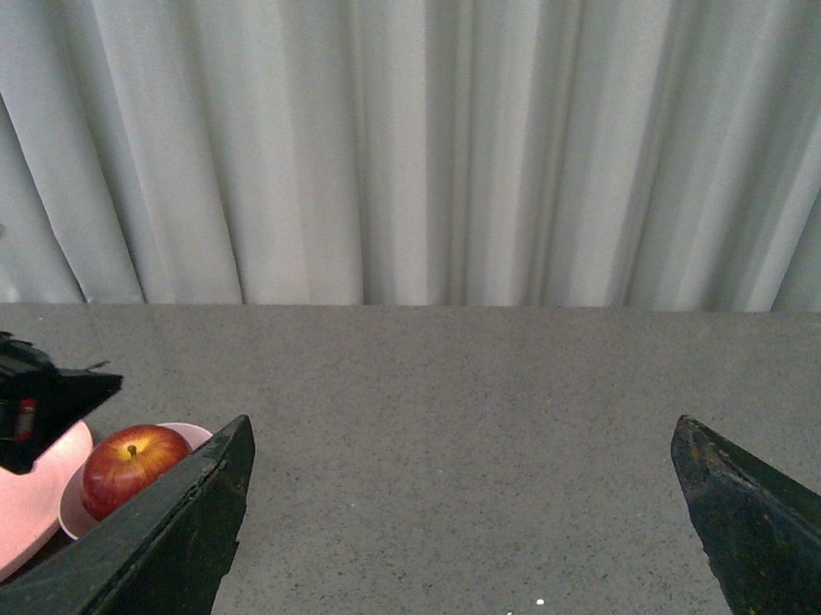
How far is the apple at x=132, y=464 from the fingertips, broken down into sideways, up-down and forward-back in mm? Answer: 209 millimeters left, 206 millimeters down, 184 millimeters forward
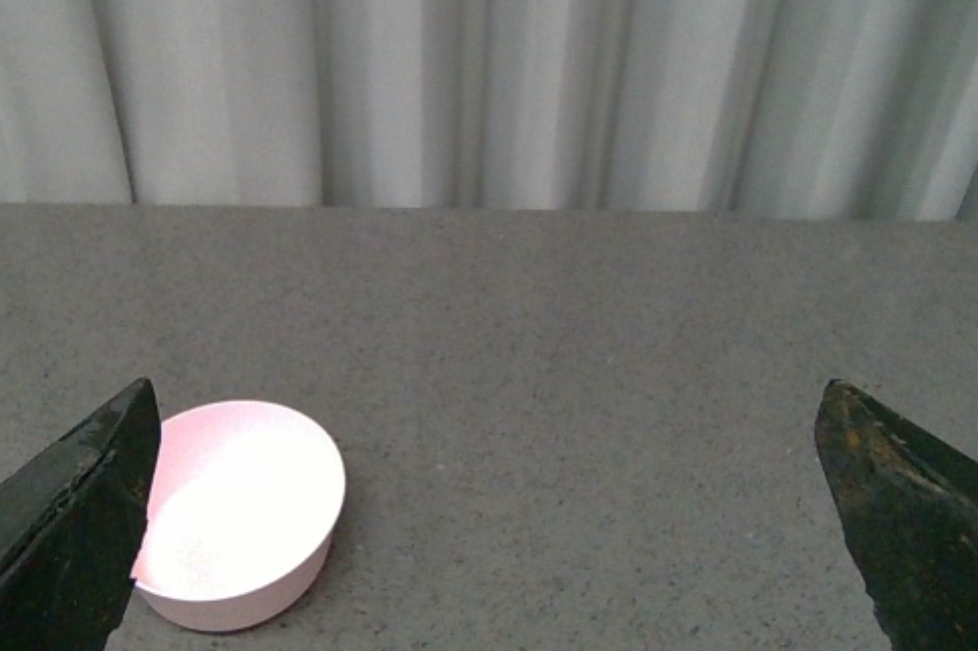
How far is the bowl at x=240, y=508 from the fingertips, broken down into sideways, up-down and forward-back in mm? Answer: 100 millimeters left, 290 millimeters down, 226 millimeters forward
